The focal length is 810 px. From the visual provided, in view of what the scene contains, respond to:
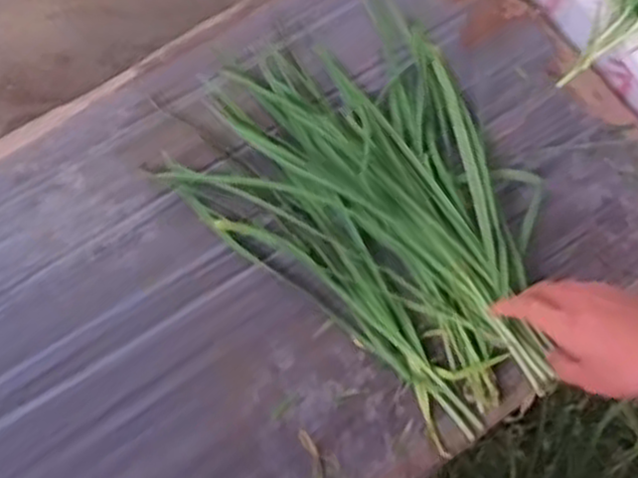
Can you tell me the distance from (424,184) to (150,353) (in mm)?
251

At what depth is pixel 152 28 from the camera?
3.450 feet

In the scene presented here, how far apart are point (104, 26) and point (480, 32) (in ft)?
1.864

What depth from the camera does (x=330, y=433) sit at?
23.60 inches

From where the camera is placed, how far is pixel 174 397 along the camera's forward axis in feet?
2.015

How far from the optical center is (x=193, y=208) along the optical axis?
2.144ft

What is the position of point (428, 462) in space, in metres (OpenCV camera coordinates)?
(0.079, 0.162, 0.590)

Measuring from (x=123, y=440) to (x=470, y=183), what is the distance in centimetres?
32.6

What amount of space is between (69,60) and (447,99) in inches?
22.74

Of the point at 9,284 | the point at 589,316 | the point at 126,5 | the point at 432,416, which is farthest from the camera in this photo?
the point at 126,5

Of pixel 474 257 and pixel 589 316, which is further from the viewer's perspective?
pixel 474 257

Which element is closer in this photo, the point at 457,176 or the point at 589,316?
the point at 589,316

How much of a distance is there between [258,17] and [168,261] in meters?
0.233

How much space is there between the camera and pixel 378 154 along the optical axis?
646mm

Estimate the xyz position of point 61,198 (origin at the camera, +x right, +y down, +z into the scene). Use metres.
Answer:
(-0.212, -0.033, 0.673)

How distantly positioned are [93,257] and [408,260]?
0.832ft

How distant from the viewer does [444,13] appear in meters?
0.699

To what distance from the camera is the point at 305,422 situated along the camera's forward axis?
1.973ft

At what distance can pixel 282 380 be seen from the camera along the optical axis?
2.009ft

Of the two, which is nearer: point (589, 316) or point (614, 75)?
point (589, 316)

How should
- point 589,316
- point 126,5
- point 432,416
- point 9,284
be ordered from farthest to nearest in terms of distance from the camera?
point 126,5 → point 9,284 → point 432,416 → point 589,316

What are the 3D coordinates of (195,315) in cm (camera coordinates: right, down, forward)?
(-9.6, 6.0, 63.8)

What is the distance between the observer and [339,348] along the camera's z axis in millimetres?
621
